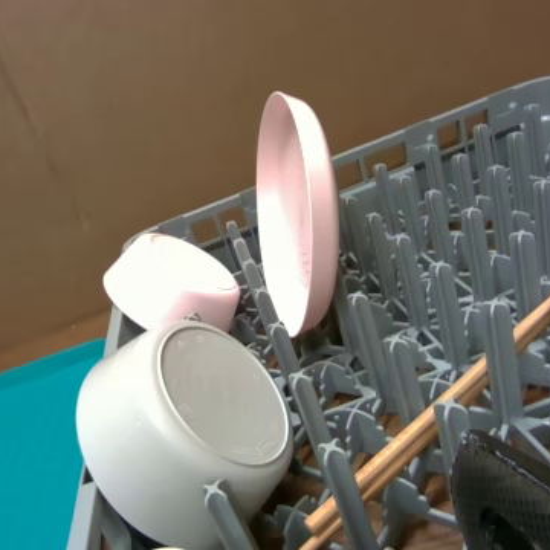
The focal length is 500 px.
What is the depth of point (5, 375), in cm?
55.6
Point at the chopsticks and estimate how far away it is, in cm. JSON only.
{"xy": [462, 388], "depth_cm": 26.5}
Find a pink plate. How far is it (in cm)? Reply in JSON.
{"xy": [291, 205], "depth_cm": 43.1}
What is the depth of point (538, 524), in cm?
7.1
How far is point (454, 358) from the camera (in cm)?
32.2
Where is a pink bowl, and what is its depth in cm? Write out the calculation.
Pixel: (171, 284)
Edge pixels: (116, 261), (231, 318)
Apparent span = √((231 - 116)² + (318 - 261)²) = 128 px
Real span ≈ 10.6 cm
Distance from the camera = focal length × real span / apparent span = 500 × 10.6 / 128 = 41.4 cm
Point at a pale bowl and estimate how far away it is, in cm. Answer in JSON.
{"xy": [185, 413], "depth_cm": 22.5}
